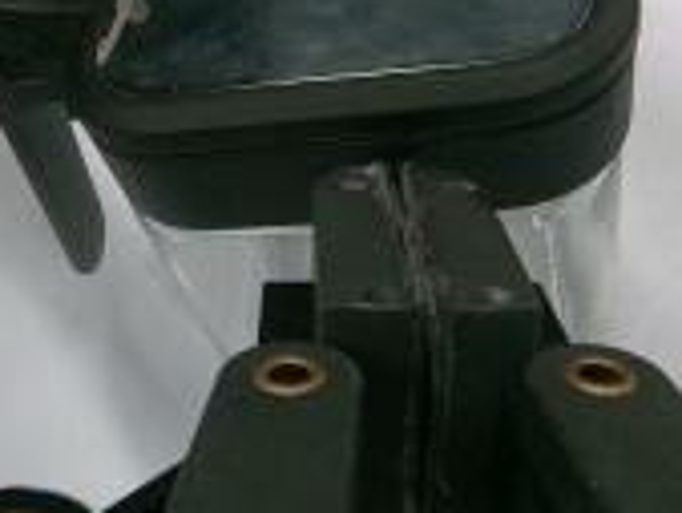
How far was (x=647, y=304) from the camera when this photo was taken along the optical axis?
174mm

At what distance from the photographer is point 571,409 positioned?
6.7cm

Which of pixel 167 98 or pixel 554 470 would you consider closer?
pixel 554 470

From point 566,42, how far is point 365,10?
0.079ft

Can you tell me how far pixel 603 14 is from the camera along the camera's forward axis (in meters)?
0.095

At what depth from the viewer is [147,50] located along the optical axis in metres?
0.107

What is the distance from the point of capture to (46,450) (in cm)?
18.1

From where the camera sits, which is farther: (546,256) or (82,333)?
(82,333)

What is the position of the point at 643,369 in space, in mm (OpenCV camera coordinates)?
(25, 9, 73)

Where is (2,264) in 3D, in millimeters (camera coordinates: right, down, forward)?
(-83, 2, 214)

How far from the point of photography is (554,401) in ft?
0.225

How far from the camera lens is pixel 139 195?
0.113 m

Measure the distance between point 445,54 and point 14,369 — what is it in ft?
0.455

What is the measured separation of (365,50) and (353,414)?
47 mm

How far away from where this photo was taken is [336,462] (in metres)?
0.061

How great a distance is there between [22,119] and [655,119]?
0.137 meters

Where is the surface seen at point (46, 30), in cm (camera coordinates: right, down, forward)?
(-5.3, -4.1, 15.3)

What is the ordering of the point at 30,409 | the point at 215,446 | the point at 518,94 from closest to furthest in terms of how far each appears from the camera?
the point at 215,446 → the point at 518,94 → the point at 30,409

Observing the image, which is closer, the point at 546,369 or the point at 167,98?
the point at 546,369

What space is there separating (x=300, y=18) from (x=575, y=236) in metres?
0.050

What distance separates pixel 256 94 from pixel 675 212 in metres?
0.119

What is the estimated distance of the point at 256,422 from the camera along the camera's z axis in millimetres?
66

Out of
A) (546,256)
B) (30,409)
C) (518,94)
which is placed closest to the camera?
(518,94)
